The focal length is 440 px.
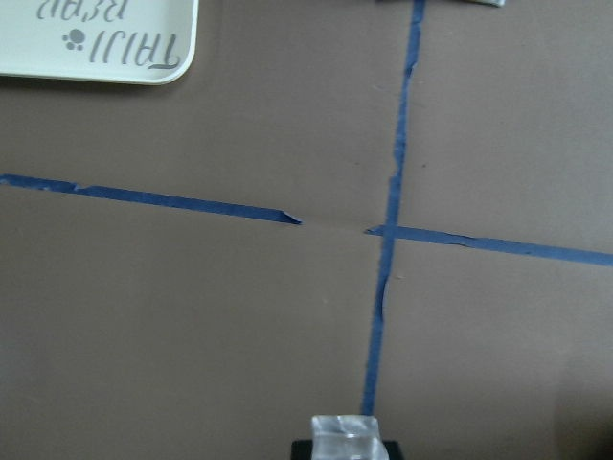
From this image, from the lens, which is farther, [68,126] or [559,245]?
[68,126]

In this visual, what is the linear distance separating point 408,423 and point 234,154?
0.867 ft

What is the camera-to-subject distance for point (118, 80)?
0.373 meters

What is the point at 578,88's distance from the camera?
36.3 cm

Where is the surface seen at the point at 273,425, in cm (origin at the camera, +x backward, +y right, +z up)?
(-36.5, -2.8, -16.3)

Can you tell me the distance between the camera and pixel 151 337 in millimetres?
373

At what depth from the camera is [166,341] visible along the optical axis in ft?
1.221

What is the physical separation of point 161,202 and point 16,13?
21.2 cm

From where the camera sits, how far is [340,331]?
365mm

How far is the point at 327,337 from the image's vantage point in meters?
0.366

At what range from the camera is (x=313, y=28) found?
0.375 m

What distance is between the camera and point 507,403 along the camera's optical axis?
14.07 inches

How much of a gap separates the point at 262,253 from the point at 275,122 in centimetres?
11.1

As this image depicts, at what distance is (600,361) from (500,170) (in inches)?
6.83

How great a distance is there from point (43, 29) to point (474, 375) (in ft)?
1.540

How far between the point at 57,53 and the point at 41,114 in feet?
0.180

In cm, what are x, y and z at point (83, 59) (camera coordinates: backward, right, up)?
(-38.1, -19.3, 14.6)

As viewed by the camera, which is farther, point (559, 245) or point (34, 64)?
point (34, 64)

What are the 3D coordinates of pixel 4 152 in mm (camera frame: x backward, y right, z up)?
(-385, -265, 66)

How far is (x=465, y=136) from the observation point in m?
0.366
